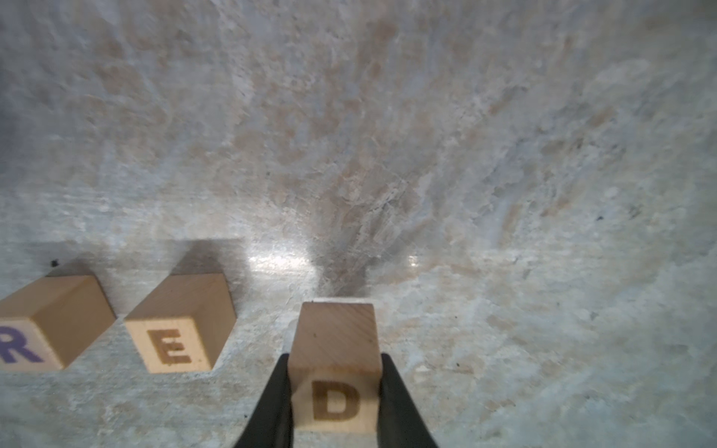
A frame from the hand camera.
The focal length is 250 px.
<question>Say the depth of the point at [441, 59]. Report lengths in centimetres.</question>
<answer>9.1 centimetres</answer>
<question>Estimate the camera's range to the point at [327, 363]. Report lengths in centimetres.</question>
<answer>8.1 centimetres</answer>
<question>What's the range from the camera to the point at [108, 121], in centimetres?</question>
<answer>10.2 centimetres</answer>
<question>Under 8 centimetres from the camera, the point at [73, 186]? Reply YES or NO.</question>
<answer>NO</answer>
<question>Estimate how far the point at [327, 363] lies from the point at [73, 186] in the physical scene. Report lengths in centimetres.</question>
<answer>13.3 centimetres</answer>
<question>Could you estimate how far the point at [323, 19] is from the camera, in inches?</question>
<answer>3.4 inches</answer>
